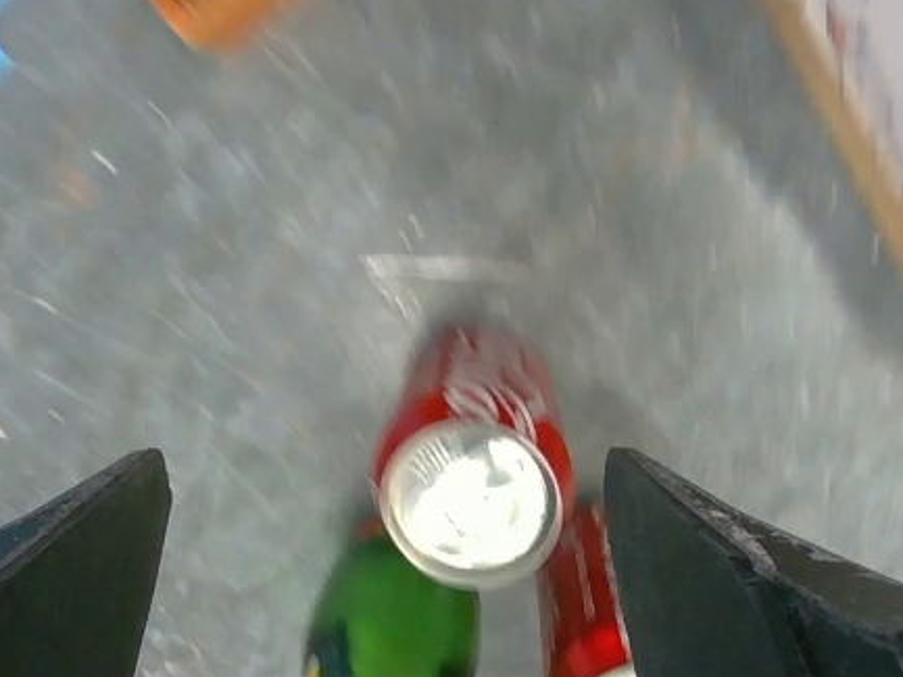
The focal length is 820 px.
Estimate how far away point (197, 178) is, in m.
0.351
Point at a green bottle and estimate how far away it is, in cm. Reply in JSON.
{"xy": [393, 636], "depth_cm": 28.2}
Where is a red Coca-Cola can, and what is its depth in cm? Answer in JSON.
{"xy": [472, 478], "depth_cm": 24.7}
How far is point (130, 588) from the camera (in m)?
0.126
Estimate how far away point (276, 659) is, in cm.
40.6
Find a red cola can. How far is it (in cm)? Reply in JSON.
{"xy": [587, 619], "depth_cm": 28.1}
